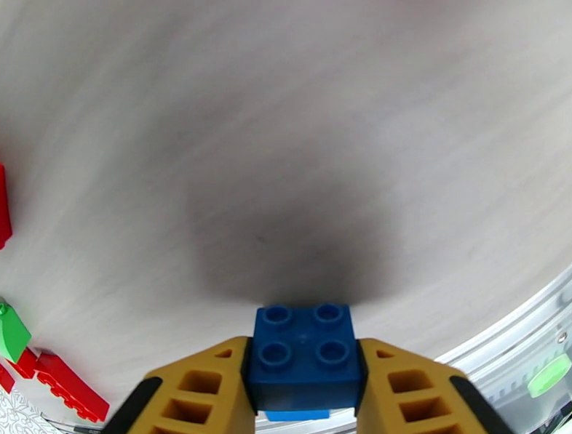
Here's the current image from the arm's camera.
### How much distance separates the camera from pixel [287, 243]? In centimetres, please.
9.5 cm

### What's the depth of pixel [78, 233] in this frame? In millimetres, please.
95 mm

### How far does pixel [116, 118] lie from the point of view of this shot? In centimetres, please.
7.7 cm

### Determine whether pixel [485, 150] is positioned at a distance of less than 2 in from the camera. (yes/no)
no

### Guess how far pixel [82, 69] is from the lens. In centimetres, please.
6.9 cm

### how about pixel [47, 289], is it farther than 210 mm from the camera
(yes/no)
no

